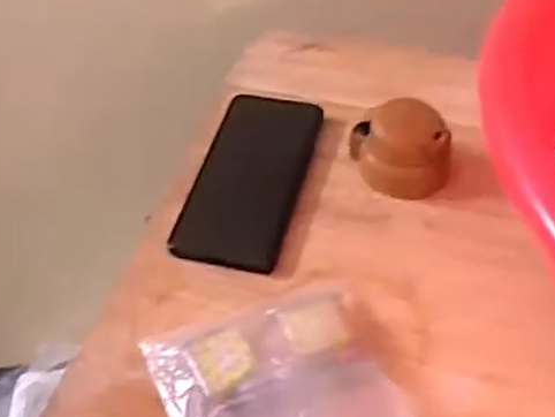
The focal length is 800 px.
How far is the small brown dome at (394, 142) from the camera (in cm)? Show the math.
Edge pixels: (349, 148), (451, 148)
Real size across the line of sight ≈ 7.2 cm
Size in pixels = 451 − 349 = 102 px
Distance = focal length × real size / size in pixels = 800 × 7.2 / 102 = 56.5 cm
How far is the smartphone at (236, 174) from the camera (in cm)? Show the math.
Edge pixels: (275, 98), (218, 267)
Real size across the line of sight ≈ 13.1 cm
Size in pixels = √((275 − 218)² + (267 − 98)²) = 178 px
Distance = focal length × real size / size in pixels = 800 × 13.1 / 178 = 58.9 cm
